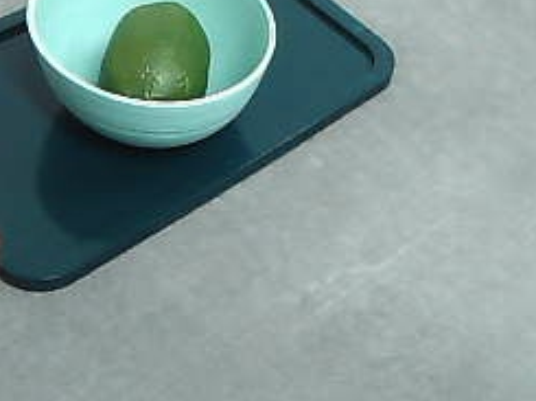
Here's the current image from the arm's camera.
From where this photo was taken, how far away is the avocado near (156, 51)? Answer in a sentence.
The avocado near (156, 51) is at a depth of 502 millimetres.
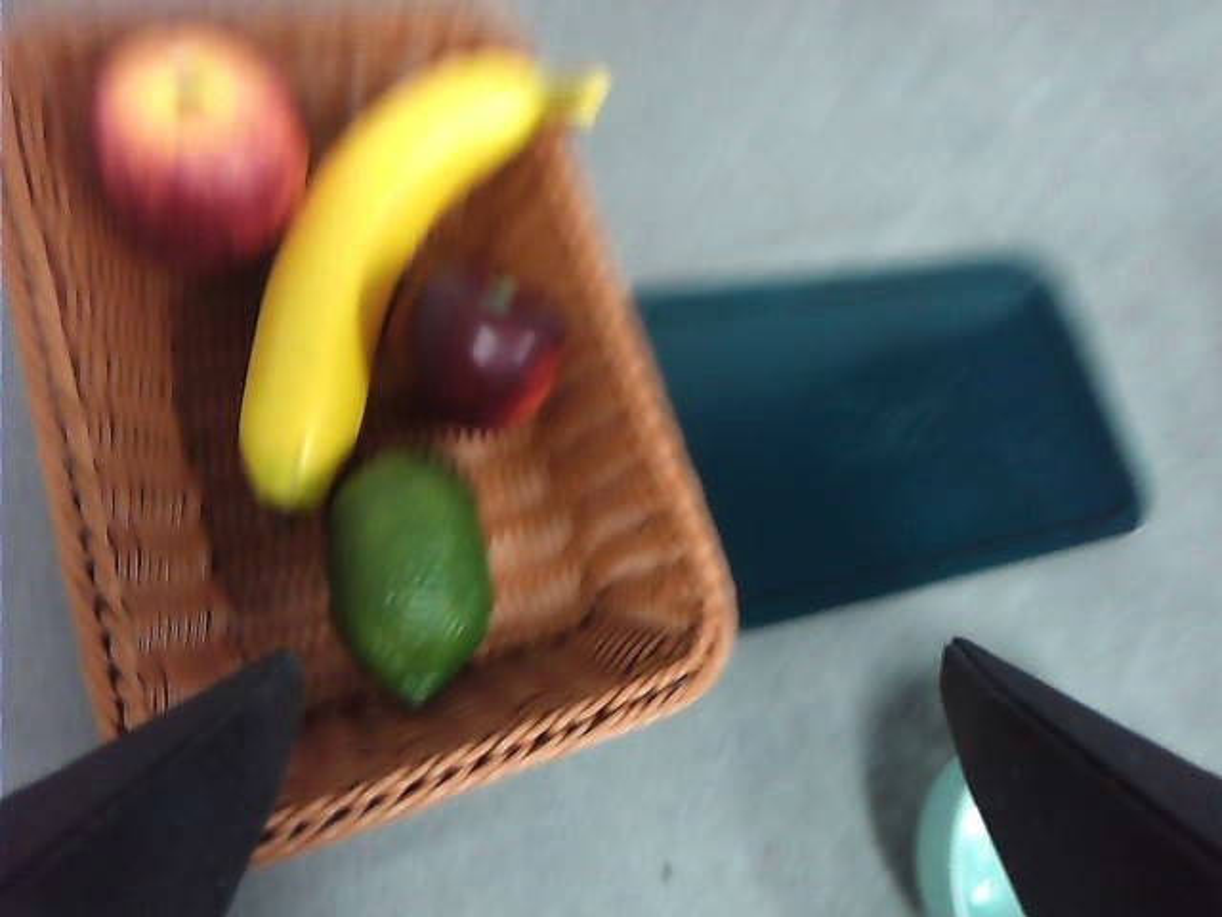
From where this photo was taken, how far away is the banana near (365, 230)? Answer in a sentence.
The banana near (365, 230) is at a depth of 319 millimetres.
